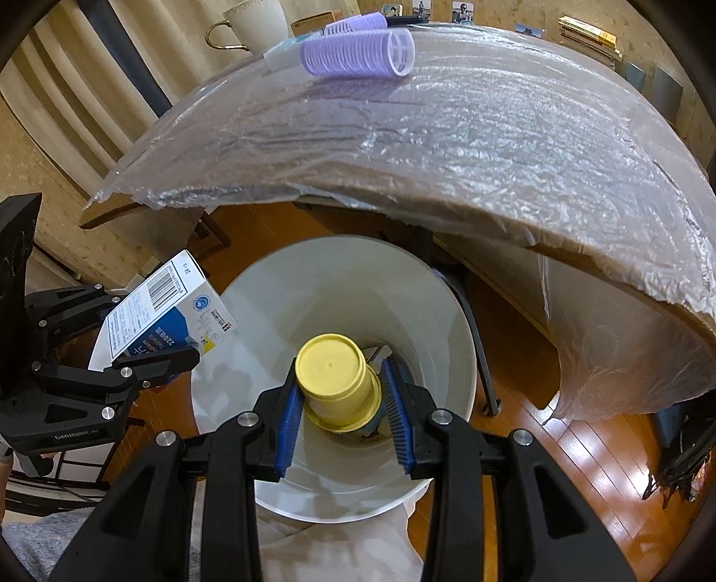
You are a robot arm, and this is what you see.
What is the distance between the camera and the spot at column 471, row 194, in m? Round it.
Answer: 0.08 m
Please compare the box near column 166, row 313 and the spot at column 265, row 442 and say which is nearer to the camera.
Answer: the spot at column 265, row 442
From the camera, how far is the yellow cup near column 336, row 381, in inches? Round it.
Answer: 4 in
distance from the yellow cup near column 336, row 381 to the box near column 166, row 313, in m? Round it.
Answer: 0.10 m
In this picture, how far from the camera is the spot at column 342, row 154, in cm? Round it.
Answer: 10 cm
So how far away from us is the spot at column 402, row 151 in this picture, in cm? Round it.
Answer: 9 cm
